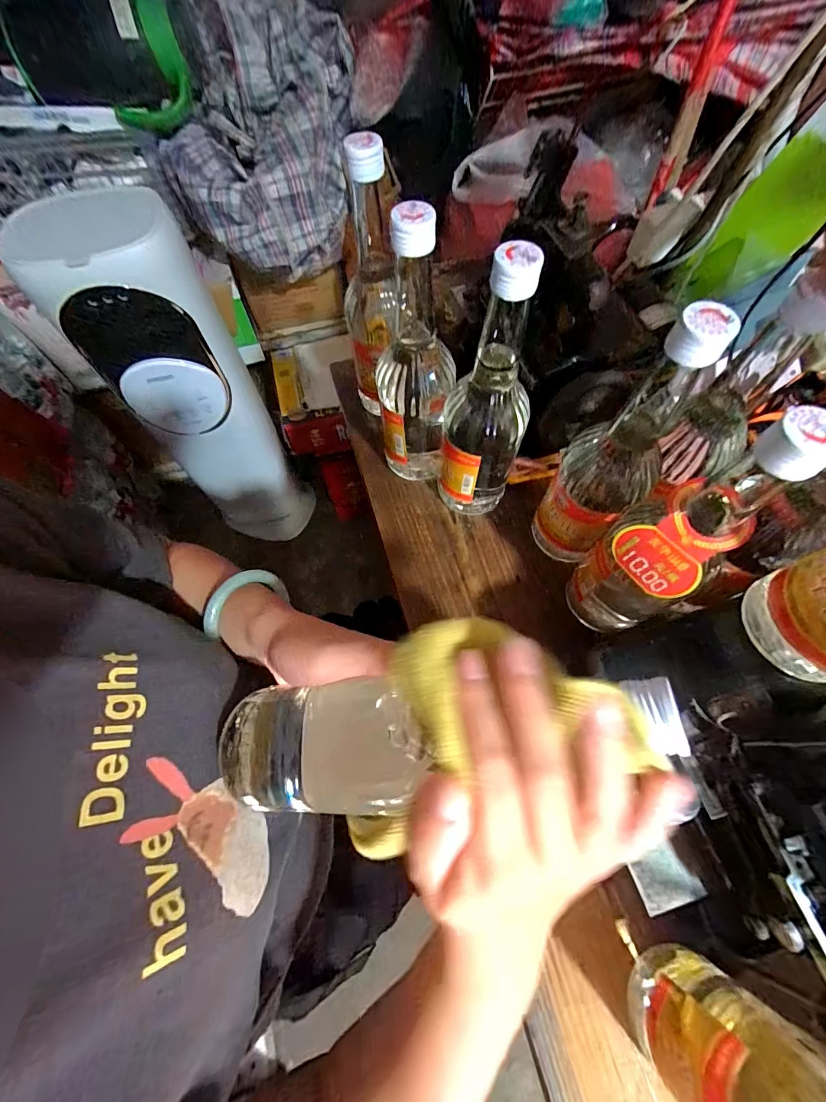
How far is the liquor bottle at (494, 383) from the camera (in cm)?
34.5
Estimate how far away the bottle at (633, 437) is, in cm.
31.8
